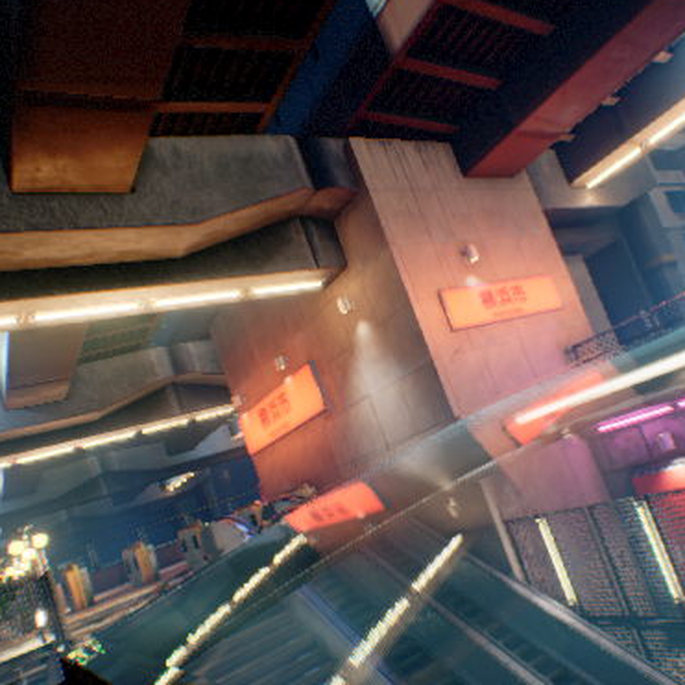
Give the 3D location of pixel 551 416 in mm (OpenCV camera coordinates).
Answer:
(1450, 524, 3960)

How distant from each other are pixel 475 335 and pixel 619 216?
12700 mm

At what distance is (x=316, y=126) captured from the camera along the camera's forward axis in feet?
54.9

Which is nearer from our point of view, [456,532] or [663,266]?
[456,532]

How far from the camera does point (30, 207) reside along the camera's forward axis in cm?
1139

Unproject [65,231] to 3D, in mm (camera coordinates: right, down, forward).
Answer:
(-5054, -1955, 11537)

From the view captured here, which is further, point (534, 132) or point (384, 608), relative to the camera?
point (534, 132)

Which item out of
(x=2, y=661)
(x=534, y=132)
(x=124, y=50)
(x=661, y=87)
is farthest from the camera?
(x=661, y=87)

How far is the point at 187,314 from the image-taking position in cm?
2736

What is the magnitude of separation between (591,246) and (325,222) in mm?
12331

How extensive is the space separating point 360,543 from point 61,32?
28.0 feet

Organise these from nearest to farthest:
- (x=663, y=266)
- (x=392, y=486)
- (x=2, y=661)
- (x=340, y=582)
1. (x=392, y=486)
2. (x=2, y=661)
3. (x=340, y=582)
4. (x=663, y=266)

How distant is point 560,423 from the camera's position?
3.90 m

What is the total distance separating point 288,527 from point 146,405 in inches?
984

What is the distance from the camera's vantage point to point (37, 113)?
9872 mm

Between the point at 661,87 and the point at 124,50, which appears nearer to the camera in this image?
the point at 124,50

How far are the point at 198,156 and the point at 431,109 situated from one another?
6.51 m

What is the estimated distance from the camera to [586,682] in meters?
11.0

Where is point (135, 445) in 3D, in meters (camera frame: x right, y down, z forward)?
(-15.61, 8.15, 45.57)

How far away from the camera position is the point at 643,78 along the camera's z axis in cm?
1794

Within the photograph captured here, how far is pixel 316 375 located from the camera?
60.7ft

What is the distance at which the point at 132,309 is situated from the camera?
559 inches

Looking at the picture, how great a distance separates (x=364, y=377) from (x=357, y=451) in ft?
8.10
